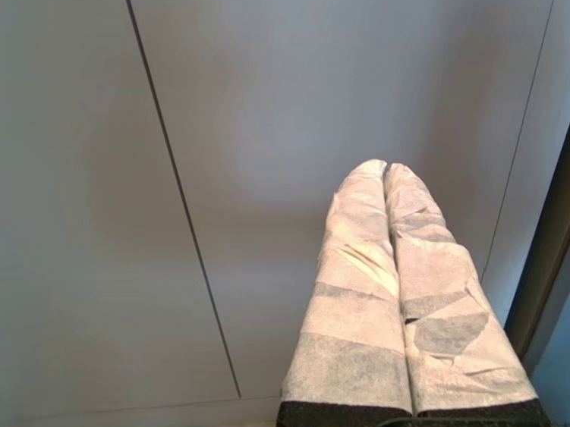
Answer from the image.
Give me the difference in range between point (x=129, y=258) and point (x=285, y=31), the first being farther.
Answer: 8 inches
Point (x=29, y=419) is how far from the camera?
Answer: 41 inches
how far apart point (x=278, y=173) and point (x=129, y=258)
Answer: 10 inches
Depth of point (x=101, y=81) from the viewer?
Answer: 22 inches
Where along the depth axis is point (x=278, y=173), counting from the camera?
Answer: 26 inches
